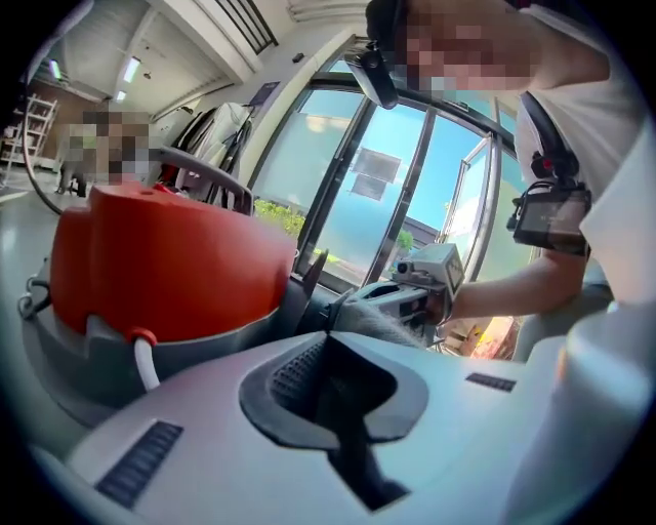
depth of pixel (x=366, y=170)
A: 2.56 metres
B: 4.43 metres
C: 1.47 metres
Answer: C
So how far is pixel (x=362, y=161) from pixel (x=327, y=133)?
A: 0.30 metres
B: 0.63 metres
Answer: B
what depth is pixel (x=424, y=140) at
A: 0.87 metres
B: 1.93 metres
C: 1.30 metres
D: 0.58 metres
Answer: C
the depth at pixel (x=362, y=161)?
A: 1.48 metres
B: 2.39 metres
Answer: A
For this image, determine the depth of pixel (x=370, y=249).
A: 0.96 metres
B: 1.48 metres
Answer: B
